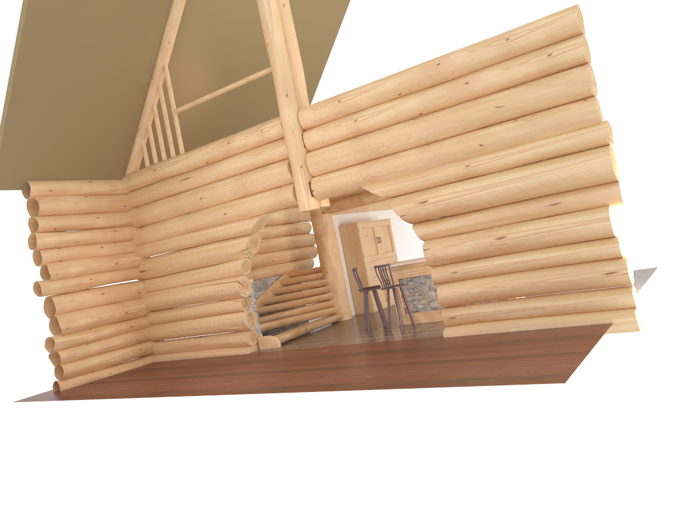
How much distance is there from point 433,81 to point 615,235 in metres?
3.69

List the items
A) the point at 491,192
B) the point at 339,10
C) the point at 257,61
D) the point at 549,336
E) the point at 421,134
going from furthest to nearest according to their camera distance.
the point at 339,10, the point at 257,61, the point at 421,134, the point at 491,192, the point at 549,336

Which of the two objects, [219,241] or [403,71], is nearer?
[403,71]

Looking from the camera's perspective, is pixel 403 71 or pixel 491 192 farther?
pixel 403 71

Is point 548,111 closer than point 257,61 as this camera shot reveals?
Yes

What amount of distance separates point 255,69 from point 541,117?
359 inches

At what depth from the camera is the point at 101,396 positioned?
10539 mm

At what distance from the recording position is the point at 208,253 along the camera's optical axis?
12751mm

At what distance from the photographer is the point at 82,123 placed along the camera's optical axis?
12.5 meters

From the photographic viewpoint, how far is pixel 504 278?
920 cm

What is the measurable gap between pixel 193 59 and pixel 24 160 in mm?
4406

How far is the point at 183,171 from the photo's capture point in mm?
13002

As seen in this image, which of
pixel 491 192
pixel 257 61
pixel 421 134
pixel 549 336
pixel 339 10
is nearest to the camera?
pixel 549 336

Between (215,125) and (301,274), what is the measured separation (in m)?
4.52

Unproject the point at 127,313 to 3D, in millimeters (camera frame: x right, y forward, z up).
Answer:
(-4901, 13518, -1303)

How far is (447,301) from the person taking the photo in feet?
31.9

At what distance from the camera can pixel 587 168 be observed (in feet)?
27.2

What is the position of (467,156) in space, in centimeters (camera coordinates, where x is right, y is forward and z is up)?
(200, 936, 158)

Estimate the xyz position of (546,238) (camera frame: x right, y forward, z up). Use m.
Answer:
(3.03, 8.75, 0.26)

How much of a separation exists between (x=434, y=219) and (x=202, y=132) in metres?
7.85

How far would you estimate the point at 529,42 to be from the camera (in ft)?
28.4

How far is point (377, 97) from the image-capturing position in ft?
33.2

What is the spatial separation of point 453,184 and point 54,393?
8942 millimetres
